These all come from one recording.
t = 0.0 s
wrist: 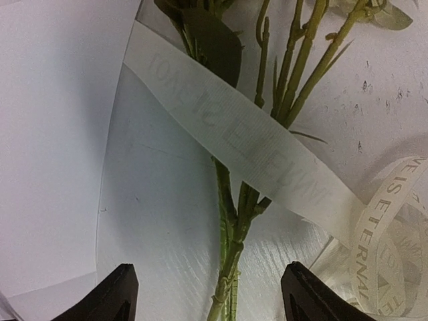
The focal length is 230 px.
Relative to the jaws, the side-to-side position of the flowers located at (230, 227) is 7 mm to the right.
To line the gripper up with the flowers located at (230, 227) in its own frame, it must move 21 mm up.
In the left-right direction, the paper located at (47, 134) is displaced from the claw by 114 mm to the left.
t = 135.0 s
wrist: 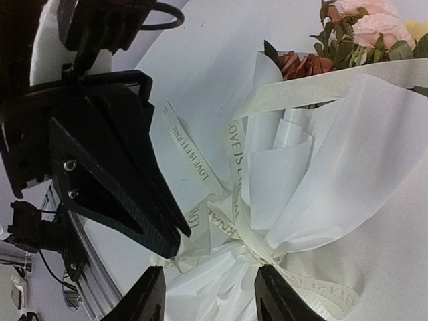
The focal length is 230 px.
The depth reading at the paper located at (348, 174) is 126 mm.
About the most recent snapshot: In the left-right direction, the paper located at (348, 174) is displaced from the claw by 85 mm to the right.
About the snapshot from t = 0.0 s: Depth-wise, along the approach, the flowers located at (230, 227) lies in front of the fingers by 10 mm.
